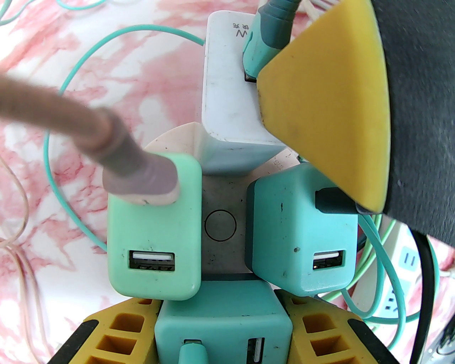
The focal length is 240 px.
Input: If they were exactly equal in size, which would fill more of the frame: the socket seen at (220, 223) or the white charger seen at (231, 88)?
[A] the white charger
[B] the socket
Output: [A] the white charger
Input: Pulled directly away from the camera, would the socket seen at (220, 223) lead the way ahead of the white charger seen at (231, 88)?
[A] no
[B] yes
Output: [B] yes
